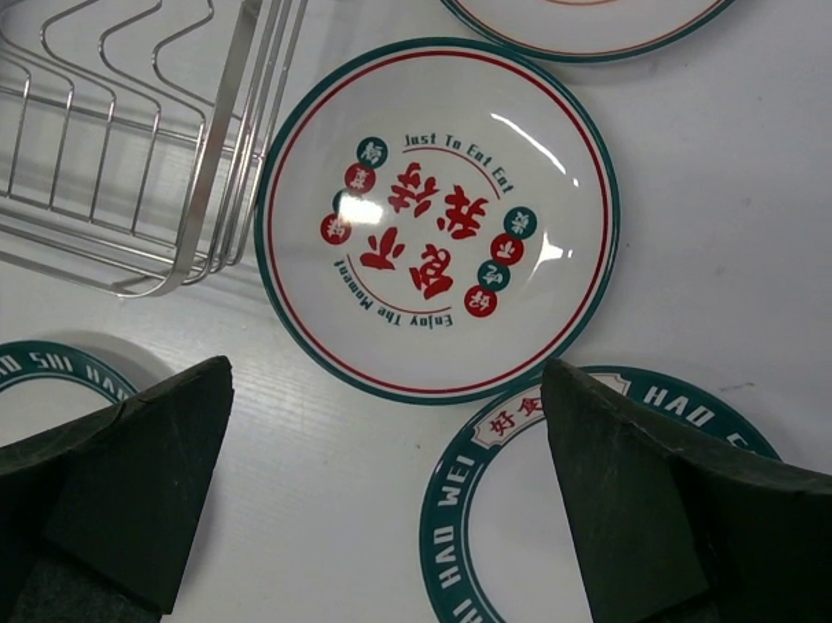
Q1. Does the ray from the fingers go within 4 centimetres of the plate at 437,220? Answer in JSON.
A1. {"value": false}

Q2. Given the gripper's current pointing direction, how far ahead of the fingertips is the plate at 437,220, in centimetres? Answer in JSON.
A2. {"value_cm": 15.6}

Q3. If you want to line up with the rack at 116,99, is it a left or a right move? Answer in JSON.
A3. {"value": "left"}

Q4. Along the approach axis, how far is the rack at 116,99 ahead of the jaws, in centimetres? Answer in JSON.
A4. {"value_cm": 23.8}

